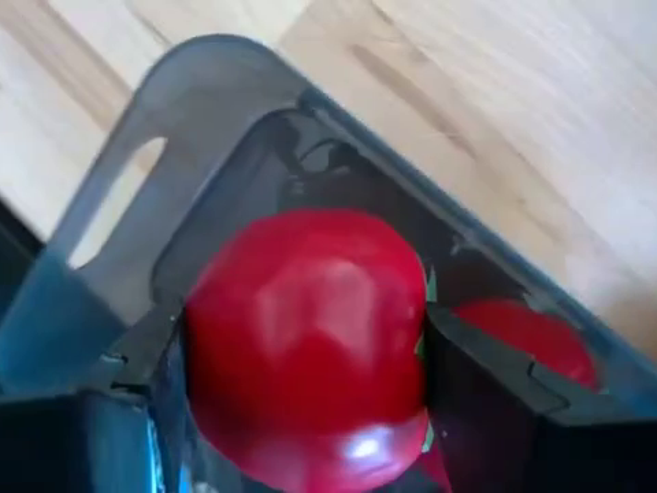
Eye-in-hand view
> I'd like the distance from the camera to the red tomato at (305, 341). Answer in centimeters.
Roughly 8.4 cm.
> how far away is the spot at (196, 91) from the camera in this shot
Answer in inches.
Roughly 7.4 in.
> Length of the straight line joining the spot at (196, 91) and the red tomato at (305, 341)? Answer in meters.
Roughly 0.145 m.
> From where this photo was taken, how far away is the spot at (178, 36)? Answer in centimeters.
Roughly 18.4 cm.
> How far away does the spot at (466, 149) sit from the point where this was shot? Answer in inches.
Roughly 7.1 in.
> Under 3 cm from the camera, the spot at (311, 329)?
No.
